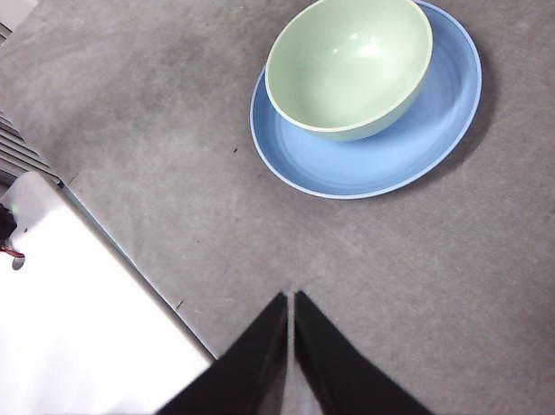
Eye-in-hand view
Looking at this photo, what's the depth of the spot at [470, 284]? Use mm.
291
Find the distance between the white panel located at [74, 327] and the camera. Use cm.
41.0
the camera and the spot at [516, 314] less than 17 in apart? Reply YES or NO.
YES.
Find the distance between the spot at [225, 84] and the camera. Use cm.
44.7
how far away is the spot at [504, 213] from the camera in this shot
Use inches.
11.7
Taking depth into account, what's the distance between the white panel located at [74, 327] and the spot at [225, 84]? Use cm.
29.3
